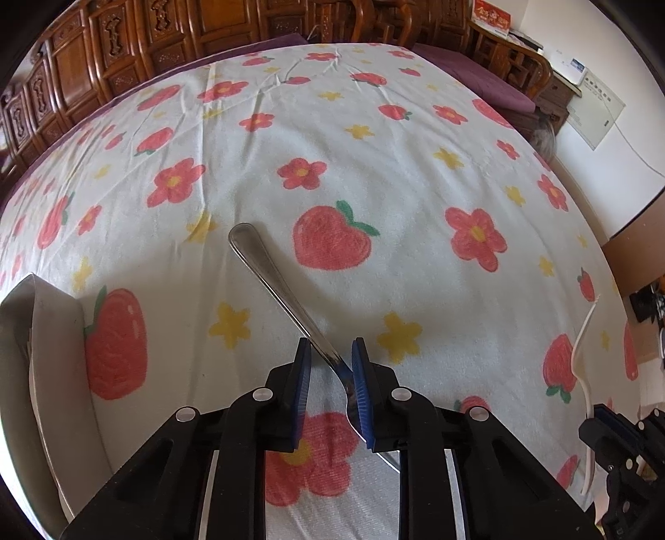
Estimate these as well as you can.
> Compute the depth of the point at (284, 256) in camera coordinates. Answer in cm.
15.0 centimeters
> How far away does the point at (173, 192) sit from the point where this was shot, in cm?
16.9 centimeters
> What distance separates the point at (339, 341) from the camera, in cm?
13.2 centimeters
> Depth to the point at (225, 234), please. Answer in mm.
154 millimeters
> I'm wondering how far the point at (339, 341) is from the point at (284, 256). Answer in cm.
5.9 centimeters
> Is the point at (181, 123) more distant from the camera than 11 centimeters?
yes
